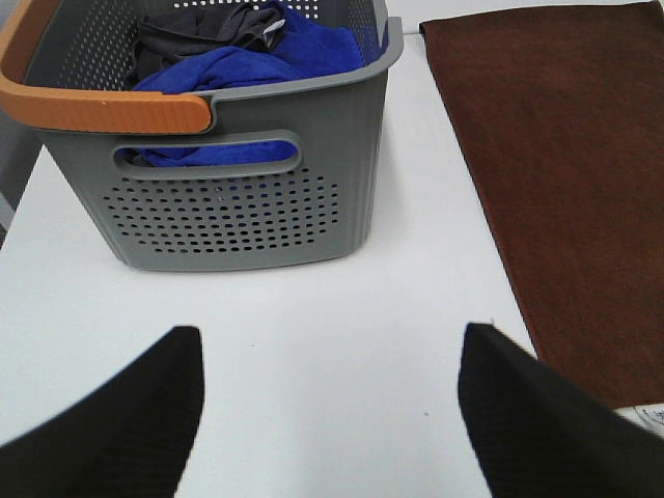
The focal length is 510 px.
Operator: does the orange handle at (99, 104) exceed 0.6 meters in distance from the camera
Robot: no
Operator: Give an estimate of the distance between the towel at (565, 167) and point (231, 336). (Unit: m) Roughly is fine. Number only.
Robot: 0.37
Operator: At what distance from the camera does the towel at (565, 167) appear, in m? Roughly is fine. Number only.
Robot: 0.52
Operator: Estimate the camera's range to point (277, 357). (Unit: m) Roughly is fine. Number only.
Robot: 0.39
Operator: Measure how much further back point (231, 336) is relative to point (279, 100). (Unit: m) Roughly is fine. Number only.
Robot: 0.10
Operator: Let me know how far beyond point (206, 438) point (107, 312) sits along the viewing direction. (Unit: m) Roughly is fine. Number only.
Robot: 0.07
Operator: point (553, 210) further from lens than point (229, 141)
Robot: yes
